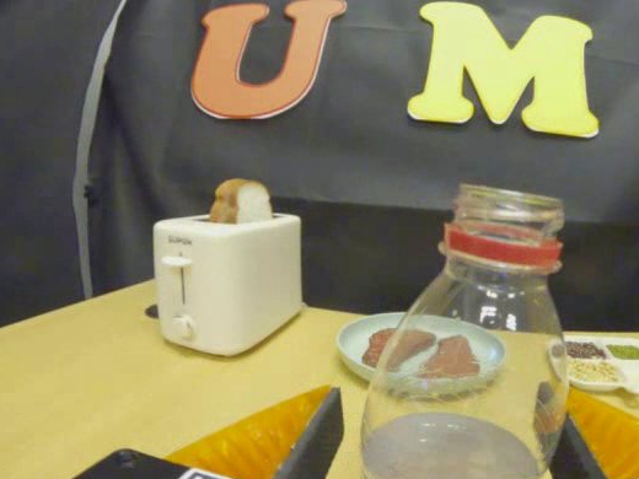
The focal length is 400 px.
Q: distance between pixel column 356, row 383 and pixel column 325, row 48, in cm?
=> about 64.5 centimetres
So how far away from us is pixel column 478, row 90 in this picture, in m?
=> about 0.596 metres
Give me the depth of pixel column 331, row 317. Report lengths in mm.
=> about 630 millimetres
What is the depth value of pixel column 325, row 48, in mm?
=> about 668 millimetres
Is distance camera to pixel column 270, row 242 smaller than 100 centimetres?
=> yes
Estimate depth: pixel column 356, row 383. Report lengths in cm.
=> about 39.7 centimetres
